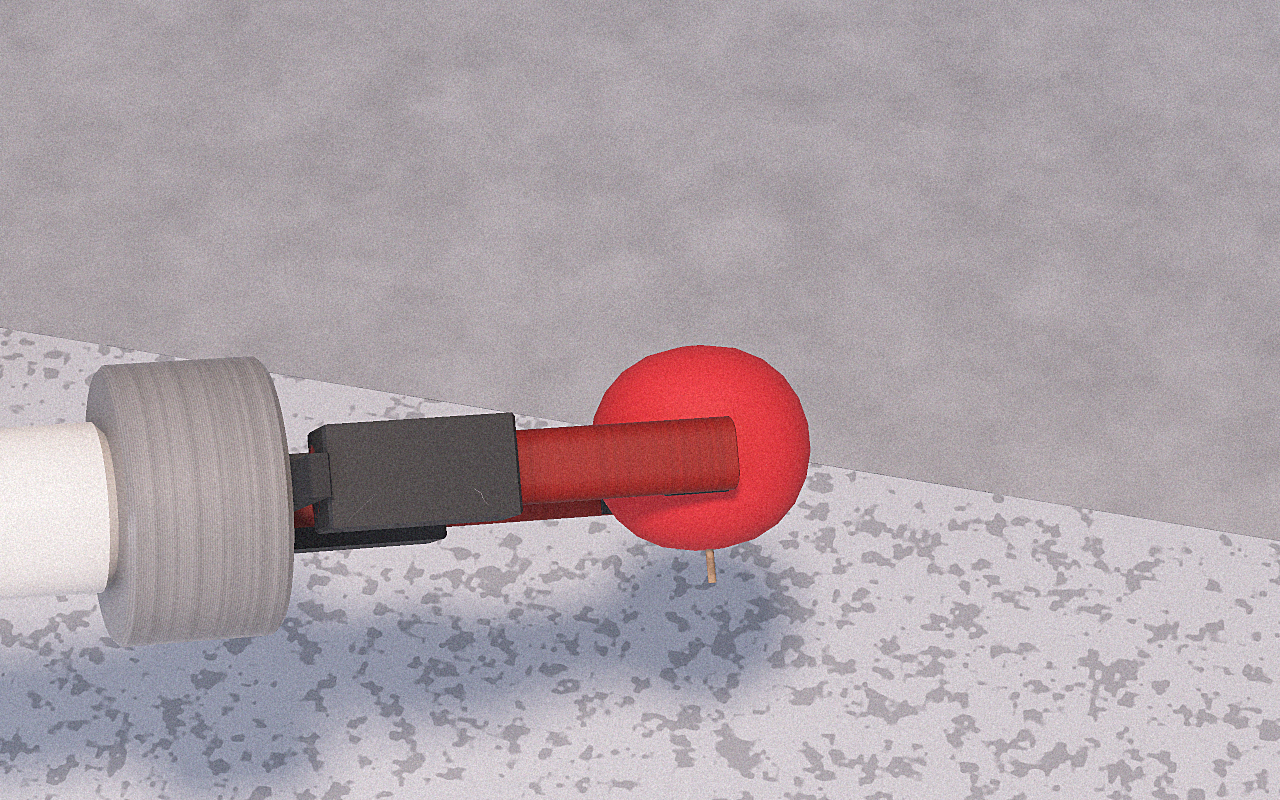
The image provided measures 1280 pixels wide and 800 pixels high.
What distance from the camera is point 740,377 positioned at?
3.692 feet

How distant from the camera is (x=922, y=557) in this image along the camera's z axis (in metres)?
1.439

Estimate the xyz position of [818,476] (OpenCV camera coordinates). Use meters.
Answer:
(0.069, 0.030, 1.466)

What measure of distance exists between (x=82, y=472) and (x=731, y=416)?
19.0 cm

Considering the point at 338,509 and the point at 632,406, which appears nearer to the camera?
the point at 338,509

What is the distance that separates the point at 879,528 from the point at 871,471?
0.861 metres

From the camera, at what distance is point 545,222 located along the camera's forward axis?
8.043 feet

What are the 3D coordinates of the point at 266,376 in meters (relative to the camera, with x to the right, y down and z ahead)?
(-0.107, -0.007, 1.087)

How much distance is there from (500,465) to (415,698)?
0.340 metres

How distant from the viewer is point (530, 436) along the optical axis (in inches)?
42.76

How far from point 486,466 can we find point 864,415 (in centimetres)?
128.2

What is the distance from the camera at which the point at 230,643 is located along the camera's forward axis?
4.635 feet

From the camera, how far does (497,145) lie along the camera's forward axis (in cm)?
249.9

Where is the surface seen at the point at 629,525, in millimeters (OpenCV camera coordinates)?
(-3, 38, 1139)

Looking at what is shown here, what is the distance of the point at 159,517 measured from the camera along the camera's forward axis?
3.475 feet

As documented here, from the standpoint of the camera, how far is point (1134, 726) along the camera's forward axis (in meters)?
1.384

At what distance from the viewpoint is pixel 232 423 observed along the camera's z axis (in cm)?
107.2

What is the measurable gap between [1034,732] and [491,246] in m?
1.103

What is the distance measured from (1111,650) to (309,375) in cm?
103.4
